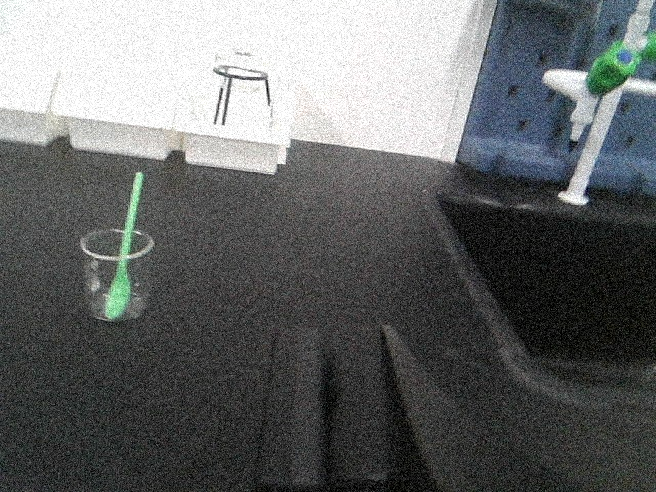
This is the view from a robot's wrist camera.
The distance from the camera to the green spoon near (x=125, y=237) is 39.2 centimetres.
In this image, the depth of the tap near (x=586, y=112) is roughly 66.5 centimetres.
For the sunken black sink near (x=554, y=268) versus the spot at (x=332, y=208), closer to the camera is the spot at (x=332, y=208).
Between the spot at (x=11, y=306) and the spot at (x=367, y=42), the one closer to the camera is the spot at (x=11, y=306).
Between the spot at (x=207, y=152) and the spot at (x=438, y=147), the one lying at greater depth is the spot at (x=438, y=147).
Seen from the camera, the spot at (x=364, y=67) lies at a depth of 87.7 centimetres.
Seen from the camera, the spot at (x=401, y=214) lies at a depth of 66.9 centimetres.
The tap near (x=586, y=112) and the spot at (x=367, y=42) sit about 37.1 centimetres from each other.
